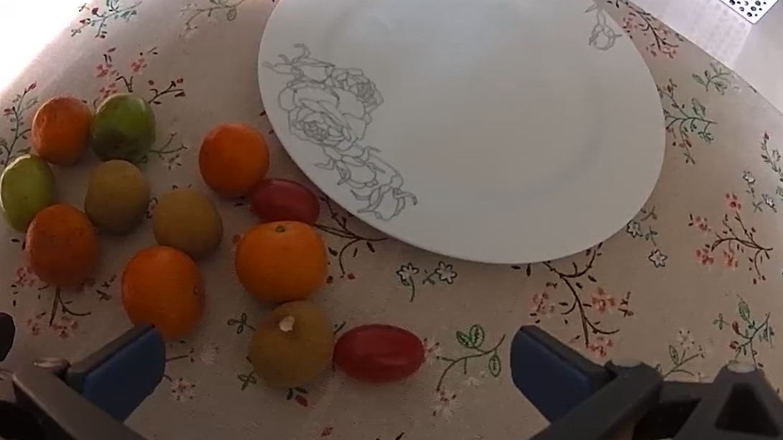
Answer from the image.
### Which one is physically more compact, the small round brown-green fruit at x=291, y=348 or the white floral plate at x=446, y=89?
the small round brown-green fruit

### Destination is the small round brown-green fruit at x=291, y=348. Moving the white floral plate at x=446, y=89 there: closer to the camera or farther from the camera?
closer

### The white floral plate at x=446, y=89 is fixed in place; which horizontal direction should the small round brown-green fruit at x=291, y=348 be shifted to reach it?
right

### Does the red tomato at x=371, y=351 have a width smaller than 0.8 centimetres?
no

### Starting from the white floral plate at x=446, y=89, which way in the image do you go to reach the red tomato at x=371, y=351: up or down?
down

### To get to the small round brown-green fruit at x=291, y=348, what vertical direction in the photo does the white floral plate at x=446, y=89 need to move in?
down

